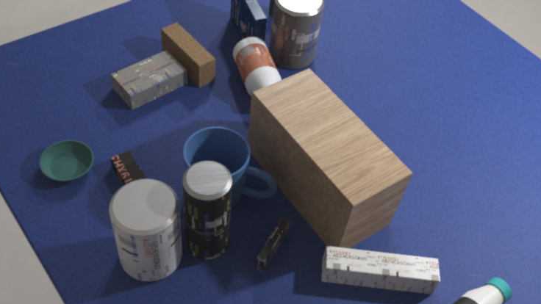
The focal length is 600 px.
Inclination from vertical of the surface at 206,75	0°
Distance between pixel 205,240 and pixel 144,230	3.6 inches
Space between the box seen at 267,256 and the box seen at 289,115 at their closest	1.2 inches
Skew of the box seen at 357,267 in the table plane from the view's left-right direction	5°
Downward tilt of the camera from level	50°
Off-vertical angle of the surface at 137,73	90°
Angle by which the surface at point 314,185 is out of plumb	0°
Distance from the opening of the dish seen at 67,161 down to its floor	0.5 inches
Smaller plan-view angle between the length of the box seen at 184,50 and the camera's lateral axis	50°
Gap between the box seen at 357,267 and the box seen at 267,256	2.2 inches
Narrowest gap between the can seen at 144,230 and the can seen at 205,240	0.2 inches
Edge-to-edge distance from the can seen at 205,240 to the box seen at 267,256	1.7 inches
